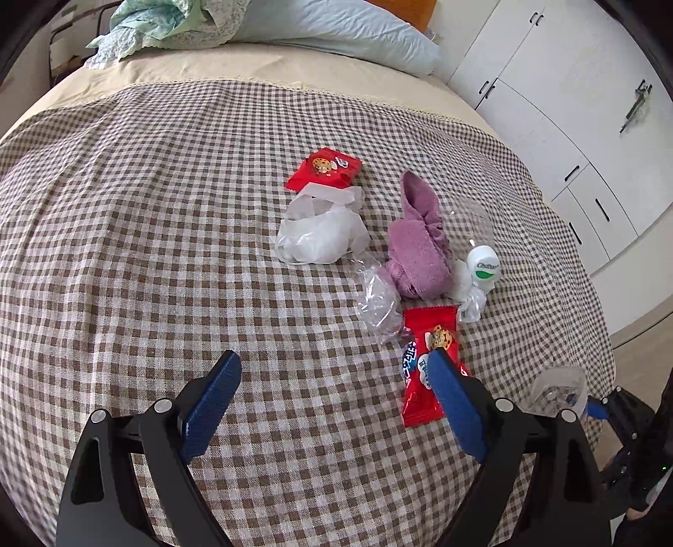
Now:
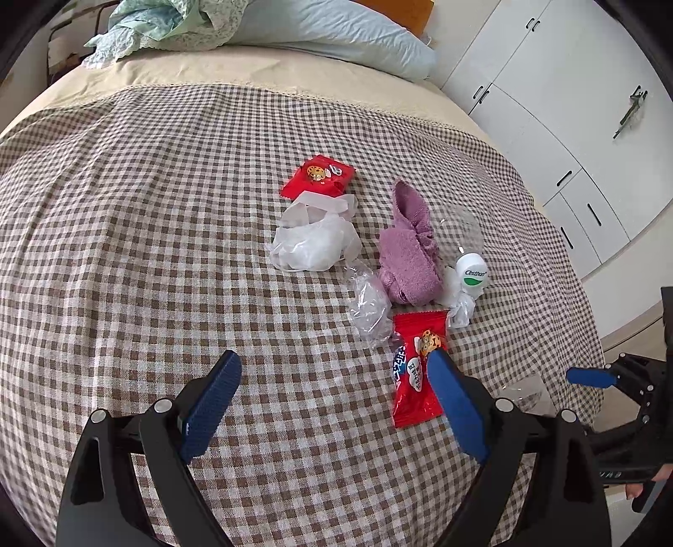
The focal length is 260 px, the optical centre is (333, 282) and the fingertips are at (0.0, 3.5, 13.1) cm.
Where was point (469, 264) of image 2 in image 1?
[480, 257]
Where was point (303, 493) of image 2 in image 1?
[307, 495]
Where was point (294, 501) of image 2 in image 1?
[298, 503]
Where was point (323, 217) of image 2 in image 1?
[329, 209]
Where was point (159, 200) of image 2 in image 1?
[161, 194]
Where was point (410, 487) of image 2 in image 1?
[419, 488]
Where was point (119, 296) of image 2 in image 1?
[119, 290]
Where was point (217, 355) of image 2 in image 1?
[219, 351]
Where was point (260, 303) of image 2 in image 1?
[265, 297]
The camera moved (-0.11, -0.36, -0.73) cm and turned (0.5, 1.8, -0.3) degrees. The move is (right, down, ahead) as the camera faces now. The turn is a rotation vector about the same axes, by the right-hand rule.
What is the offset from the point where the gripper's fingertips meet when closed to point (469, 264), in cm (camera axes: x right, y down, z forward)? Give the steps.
Match in image 1: (480, 257)
Lens distortion: too large to triangulate
Depth ≈ 21.5 cm
Right of the camera ≈ 12.5 cm
Down from the camera ≈ -1.6 cm
Offset = (right, down, depth) - fingertips = (12.5, -1.6, 21.5) - (0.0, 3.5, 13.1) = (12.5, -5.1, 8.4) cm
Would closing now pinch that exact spot? no
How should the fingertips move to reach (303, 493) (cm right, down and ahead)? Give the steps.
Match in image 1: (307, 495)
Lens distortion: too large to triangulate
Depth ≈ 12.1 cm
Right of the camera ≈ -1.9 cm
Down from the camera ≈ 13.1 cm
Offset = (right, down, depth) - fingertips = (-1.9, 13.1, 12.1) - (0.0, 3.5, 13.1) = (-1.9, 9.6, -1.0) cm
Would closing now pinch that exact spot? no
